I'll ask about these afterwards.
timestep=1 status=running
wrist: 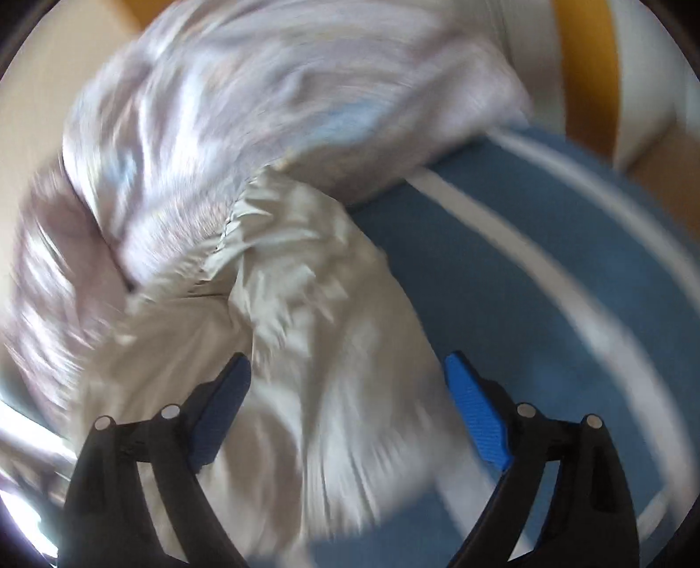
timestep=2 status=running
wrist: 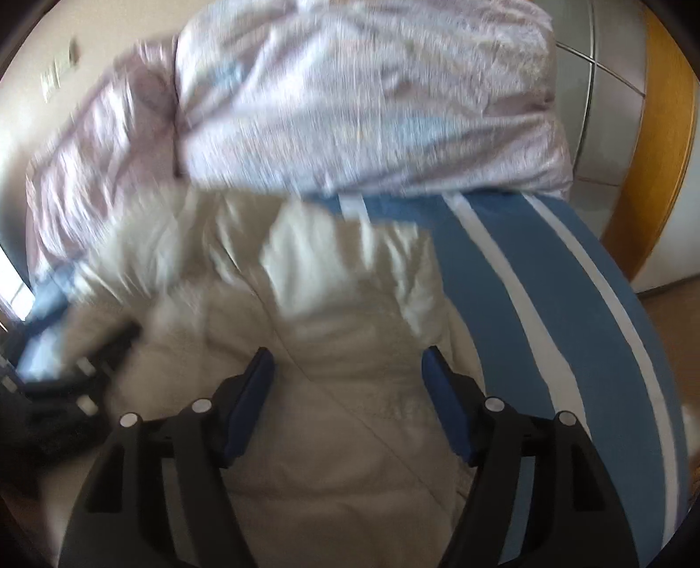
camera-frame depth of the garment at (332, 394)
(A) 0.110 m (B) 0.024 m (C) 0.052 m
(A) 0.110 m
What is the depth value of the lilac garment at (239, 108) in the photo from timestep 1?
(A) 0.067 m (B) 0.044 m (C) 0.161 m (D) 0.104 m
(C) 0.161 m
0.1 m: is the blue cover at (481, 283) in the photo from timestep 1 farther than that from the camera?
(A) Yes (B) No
(A) Yes
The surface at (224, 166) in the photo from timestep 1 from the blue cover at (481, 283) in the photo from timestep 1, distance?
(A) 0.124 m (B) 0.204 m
(B) 0.204 m
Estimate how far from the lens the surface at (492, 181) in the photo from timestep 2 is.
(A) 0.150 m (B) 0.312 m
(B) 0.312 m
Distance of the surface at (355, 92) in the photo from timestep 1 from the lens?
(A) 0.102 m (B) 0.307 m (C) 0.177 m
(C) 0.177 m
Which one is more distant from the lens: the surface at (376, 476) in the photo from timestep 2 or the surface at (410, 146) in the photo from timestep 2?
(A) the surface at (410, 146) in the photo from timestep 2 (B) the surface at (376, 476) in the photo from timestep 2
(A) the surface at (410, 146) in the photo from timestep 2
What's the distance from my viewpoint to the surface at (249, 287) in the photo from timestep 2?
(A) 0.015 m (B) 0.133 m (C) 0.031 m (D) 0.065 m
(B) 0.133 m
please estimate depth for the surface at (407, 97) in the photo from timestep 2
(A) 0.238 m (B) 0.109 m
(A) 0.238 m
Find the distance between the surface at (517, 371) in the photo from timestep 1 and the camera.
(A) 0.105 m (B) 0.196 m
(A) 0.105 m
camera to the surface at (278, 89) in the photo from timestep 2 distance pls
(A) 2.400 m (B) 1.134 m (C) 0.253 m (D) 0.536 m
(C) 0.253 m
